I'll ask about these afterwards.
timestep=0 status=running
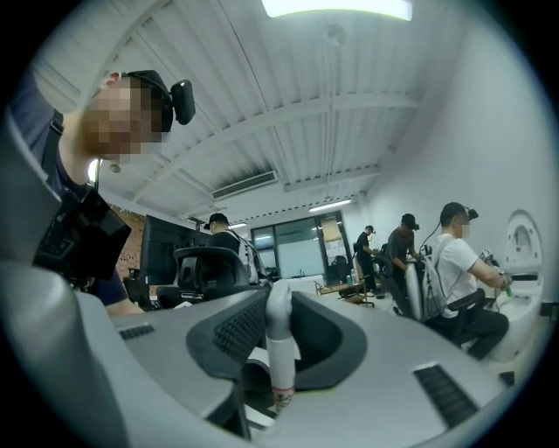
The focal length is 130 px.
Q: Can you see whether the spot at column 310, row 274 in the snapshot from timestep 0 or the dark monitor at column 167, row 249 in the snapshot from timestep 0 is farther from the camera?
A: the spot at column 310, row 274 in the snapshot from timestep 0
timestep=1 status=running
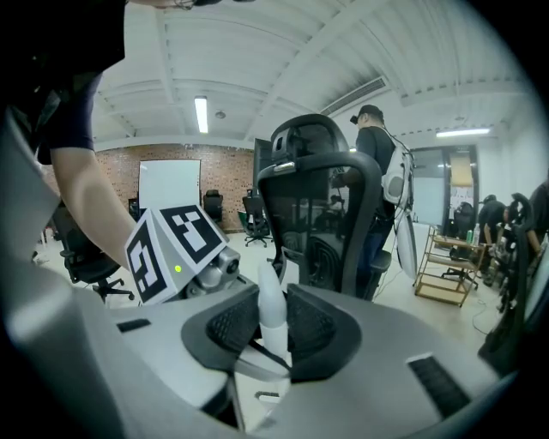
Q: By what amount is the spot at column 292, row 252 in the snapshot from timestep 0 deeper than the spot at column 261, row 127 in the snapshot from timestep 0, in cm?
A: 292 cm
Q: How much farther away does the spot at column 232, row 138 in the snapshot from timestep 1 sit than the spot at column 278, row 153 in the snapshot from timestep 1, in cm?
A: 289 cm
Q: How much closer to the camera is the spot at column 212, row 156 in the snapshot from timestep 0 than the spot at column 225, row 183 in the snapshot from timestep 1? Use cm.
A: 141 cm
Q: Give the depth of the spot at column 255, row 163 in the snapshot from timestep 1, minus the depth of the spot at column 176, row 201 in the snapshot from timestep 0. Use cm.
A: -148 cm
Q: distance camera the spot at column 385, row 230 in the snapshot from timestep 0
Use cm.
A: 293 cm
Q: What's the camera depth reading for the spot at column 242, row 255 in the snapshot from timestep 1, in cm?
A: 224 cm
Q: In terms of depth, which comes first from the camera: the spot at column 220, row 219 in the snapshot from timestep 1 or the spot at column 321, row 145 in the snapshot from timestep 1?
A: the spot at column 321, row 145 in the snapshot from timestep 1
